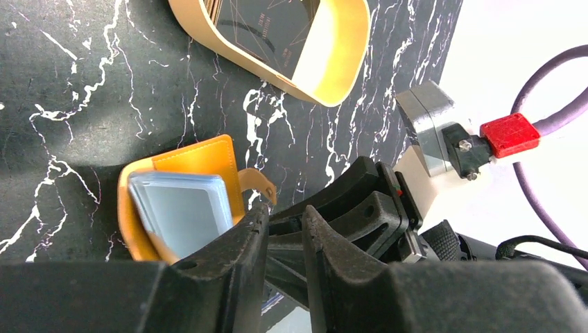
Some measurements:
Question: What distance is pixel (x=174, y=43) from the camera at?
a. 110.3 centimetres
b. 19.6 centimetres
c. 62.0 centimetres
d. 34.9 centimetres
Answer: b.

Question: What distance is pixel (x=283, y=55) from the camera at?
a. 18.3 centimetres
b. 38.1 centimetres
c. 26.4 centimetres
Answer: c.

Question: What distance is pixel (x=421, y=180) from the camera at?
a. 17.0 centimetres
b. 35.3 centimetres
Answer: a.

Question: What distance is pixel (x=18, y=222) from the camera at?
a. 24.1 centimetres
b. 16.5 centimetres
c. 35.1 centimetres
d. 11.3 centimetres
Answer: b.

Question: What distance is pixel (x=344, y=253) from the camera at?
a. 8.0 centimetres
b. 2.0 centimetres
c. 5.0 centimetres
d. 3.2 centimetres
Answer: a.

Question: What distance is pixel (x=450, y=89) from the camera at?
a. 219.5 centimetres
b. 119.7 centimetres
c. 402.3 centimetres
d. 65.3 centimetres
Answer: d.

